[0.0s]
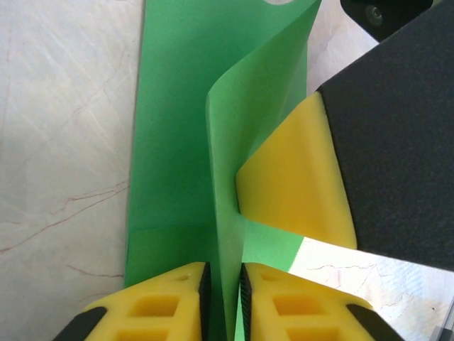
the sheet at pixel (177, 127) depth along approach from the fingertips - 24 millimetres
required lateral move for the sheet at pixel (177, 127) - left
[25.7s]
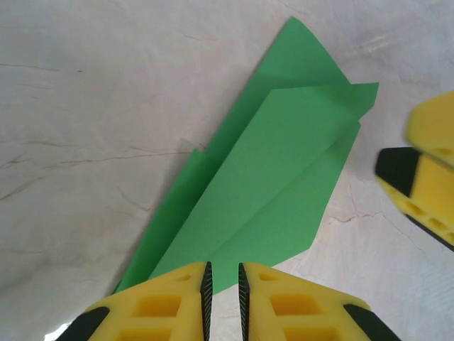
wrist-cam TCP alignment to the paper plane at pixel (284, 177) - 31 millimetres right and 5 millimetres up
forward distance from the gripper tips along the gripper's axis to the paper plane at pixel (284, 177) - 62 millimetres
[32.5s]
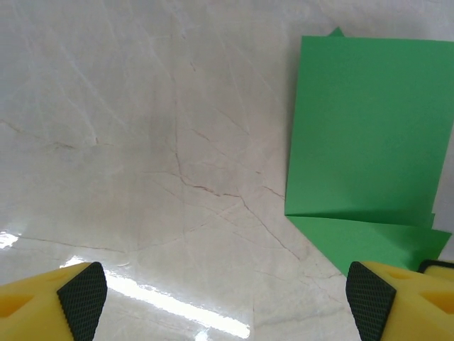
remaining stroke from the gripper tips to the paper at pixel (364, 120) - 96 millimetres
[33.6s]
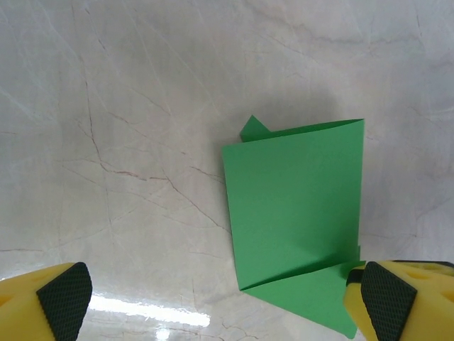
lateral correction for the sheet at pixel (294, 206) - 48 millimetres right
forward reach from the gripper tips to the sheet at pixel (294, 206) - 90 millimetres
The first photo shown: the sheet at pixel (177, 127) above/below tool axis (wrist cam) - 44 millimetres up
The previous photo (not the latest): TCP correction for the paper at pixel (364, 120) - 86 millimetres right and 26 millimetres up
